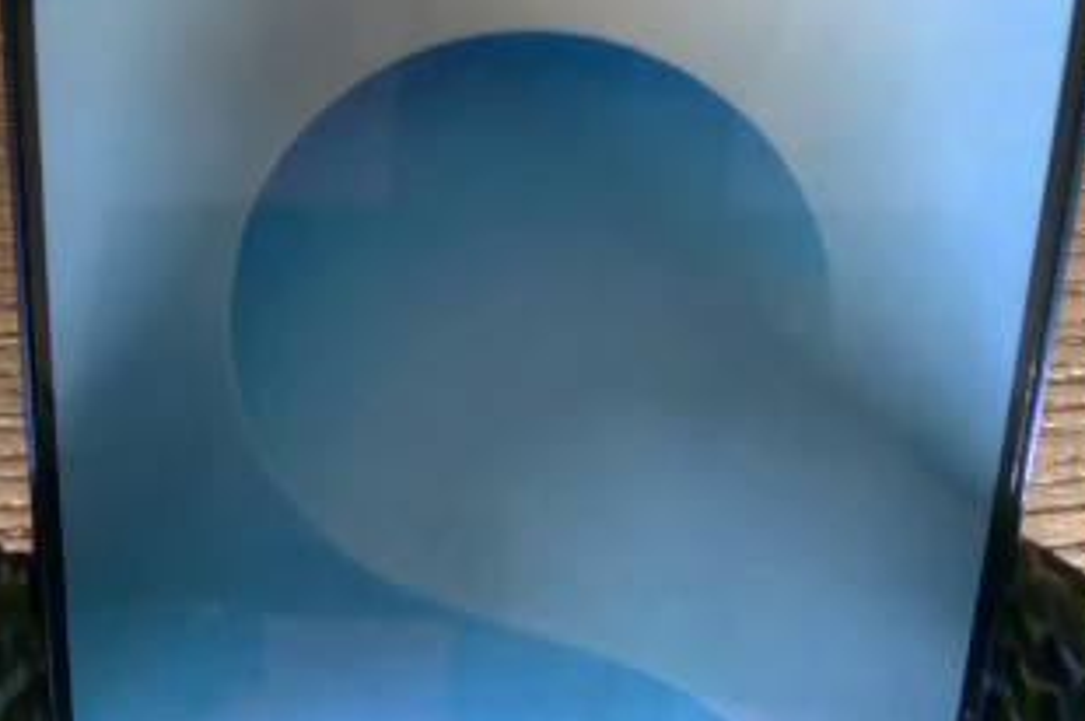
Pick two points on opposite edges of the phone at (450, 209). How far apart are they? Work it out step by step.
Physical span ≈ 7.2 cm
Opposite edges: (19, 209), (1069, 209)
Span in pixels = 1069 - 19 = 1050 px
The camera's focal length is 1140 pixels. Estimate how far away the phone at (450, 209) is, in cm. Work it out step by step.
Distance from the camera = focal length * physical span / span in pixels = 1140 * 7.2 / 1050 = 7.8 cm
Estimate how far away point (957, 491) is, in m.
0.084
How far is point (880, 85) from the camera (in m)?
0.076
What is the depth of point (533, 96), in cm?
7.5
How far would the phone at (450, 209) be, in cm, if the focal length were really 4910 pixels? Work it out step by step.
Distance from the camera = focal length * physical span / span in pixels = 4910 * 7.2 / 1050 = 33.7 cm
